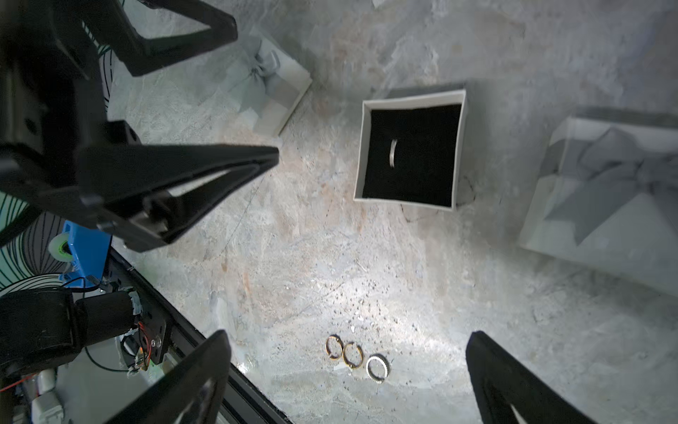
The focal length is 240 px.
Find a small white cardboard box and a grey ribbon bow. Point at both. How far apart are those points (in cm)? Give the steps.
Small white cardboard box: at (448, 98), depth ≈ 17.4 cm
Grey ribbon bow: at (622, 171), depth ≈ 12.2 cm
Gap across the image ≈ 8.9 cm
Depth gap = 17.4 - 12.2 = 5.2 cm
Straight-line distance = sqrt(gap across the image^2 + depth gap^2) = sqrt(8.9^2 + 5.2^2) = 10.3 cm
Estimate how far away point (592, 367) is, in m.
0.146
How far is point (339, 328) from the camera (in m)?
0.225
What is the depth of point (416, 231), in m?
0.196
